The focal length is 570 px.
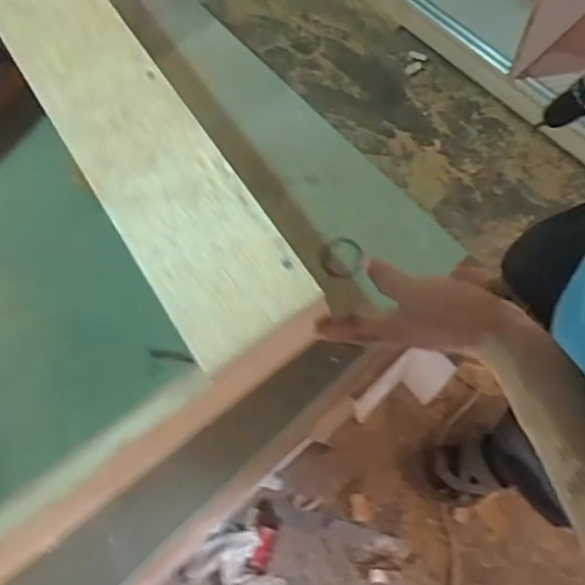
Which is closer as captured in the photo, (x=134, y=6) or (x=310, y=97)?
(x=134, y=6)

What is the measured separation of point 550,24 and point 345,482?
122.5 cm

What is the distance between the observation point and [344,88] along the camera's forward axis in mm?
1571

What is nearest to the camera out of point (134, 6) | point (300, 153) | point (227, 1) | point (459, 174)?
point (300, 153)

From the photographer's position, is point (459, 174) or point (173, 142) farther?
point (459, 174)

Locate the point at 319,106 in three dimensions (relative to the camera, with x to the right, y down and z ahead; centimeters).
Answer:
(7.9, -53.3, 156.2)

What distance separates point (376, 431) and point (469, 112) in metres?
0.89

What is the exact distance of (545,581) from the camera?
1218mm

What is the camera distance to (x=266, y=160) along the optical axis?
59.8 cm

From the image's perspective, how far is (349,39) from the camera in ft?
5.39

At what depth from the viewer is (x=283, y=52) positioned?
65.60 inches

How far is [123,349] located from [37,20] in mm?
324

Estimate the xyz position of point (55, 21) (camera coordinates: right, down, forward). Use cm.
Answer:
(-22.5, -26.0, 53.8)

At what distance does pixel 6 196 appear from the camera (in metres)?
0.62

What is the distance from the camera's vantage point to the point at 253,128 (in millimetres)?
608

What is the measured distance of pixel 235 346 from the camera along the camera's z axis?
431mm

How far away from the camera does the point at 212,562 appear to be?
130.5 centimetres

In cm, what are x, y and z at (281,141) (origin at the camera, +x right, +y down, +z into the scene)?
(-1.1, -16.2, 59.7)

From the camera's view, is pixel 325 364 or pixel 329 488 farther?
pixel 329 488

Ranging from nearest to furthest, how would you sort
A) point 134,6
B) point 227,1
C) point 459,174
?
1. point 134,6
2. point 459,174
3. point 227,1

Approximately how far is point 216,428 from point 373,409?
0.85 m

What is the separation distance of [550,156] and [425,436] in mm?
809

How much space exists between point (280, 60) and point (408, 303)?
146.4cm
